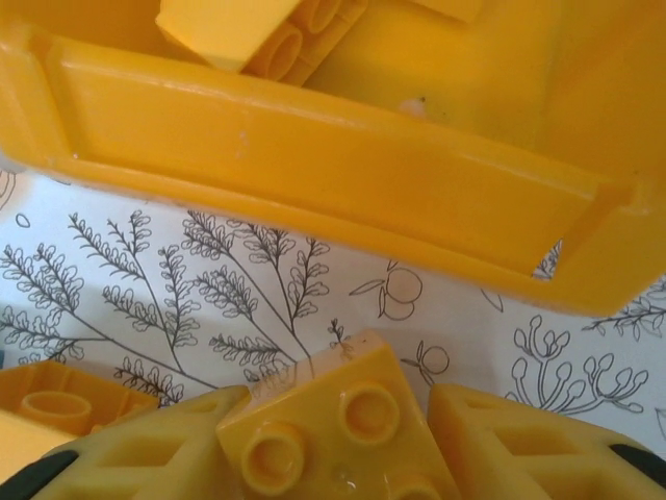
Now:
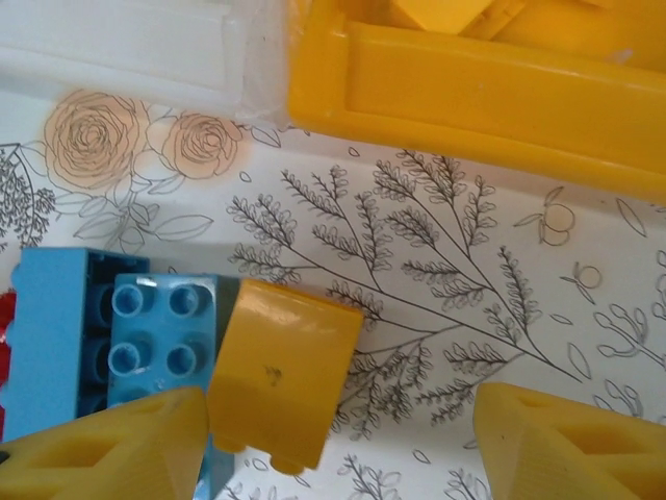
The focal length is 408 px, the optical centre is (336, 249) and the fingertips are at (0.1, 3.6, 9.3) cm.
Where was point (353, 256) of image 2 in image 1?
[151, 327]
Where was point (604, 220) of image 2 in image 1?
[456, 290]
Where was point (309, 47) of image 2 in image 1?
out of view
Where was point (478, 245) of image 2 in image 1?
[304, 317]
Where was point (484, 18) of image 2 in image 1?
[300, 33]
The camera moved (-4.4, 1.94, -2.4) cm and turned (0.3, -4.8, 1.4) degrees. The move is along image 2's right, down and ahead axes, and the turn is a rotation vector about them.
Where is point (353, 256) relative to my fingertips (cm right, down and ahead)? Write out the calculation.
Match in image 1: (151, 327)
Lens distortion: small
With the camera's turn undone = (151, 327) rotated by (-0.3, 4.8, -1.4) degrees = (193, 331)
Shift in x = 193 - 353 = -160 px
Pixels from centre = 193 - 336 = -143 px
Depth = (focal length · move right - pixels from centre · move ahead) / shift = (408 · (-4.4) - (-143) · (-2.4)) / (-160) = (-1795.2 - 343.2) / (-160) = -2138.4 / (-160) = 13.4 cm
Right of the camera = (x - centre x) · depth / focal length = (353 - 336) · 13.4 / 408 = 0.6 cm
Down from the camera = (y - centre y) · depth / focal length = (256 - 249) · 13.4 / 408 = 0.2 cm
From the fingertips = (right, down, depth) - fingertips = (0.6, 0.2, 13.4) - (0.1, 3.6, 9.3) = (0.5, -3.4, 4.1) cm
Between the fingers? no
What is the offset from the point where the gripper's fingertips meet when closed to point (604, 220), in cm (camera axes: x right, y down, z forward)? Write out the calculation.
Match in image 1: (456, 290)
Lens distortion: small
With the camera's turn undone = (456, 290) rotated by (-0.3, 4.8, -1.4) degrees = (495, 290)
Shift in x = 495 - 604 = -109 px
Pixels from centre = 495 - 336 = 159 px
Depth = (focal length · move right - pixels from centre · move ahead) / shift = (408 · (-4.4) - 159 · (-2.4)) / (-109) = (-1795.2 - (-381.6)) / (-109) = -1413.6 / (-109) = 13.0 cm
Right of the camera ≈ 8.7 cm
Down from the camera ≈ -0.9 cm
From the fingertips = (right, down, depth) - fingertips = (8.7, -0.9, 13.0) - (0.1, 3.6, 9.3) = (8.6, -4.5, 3.7) cm
Between the fingers? no
